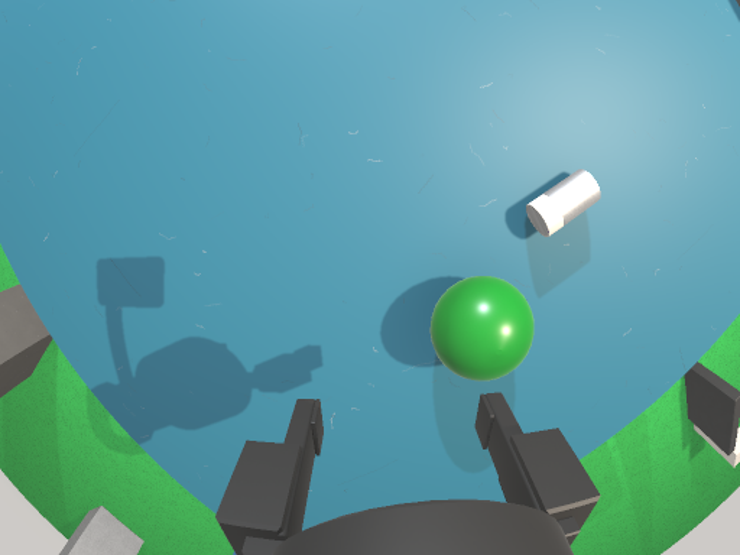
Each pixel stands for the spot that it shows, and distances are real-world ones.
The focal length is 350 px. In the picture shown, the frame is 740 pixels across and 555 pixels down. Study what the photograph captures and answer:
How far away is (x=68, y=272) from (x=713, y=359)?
252.2cm

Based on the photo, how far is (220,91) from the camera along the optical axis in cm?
20.4

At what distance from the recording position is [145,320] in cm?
24.9

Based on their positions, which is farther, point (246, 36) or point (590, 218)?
point (590, 218)

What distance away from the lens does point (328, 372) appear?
25.8 centimetres

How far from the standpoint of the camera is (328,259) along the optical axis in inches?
9.27

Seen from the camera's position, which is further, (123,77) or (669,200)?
(669,200)

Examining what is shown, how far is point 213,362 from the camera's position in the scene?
0.845ft

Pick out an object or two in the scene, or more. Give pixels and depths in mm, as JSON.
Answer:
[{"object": "ball", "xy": [482, 328], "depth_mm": 181}, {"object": "battery", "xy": [562, 203], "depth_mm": 199}]

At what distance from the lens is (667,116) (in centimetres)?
20.1

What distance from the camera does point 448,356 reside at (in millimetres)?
196

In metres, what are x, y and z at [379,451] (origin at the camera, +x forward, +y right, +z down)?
(0.280, 0.008, 0.152)

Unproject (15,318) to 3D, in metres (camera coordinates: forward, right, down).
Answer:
(1.001, -1.613, 0.187)

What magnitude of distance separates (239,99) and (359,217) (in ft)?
0.387

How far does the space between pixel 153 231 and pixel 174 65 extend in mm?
127

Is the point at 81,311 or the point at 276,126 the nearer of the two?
the point at 276,126

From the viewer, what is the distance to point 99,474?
150.9 cm

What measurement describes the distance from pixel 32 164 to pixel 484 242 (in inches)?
16.13
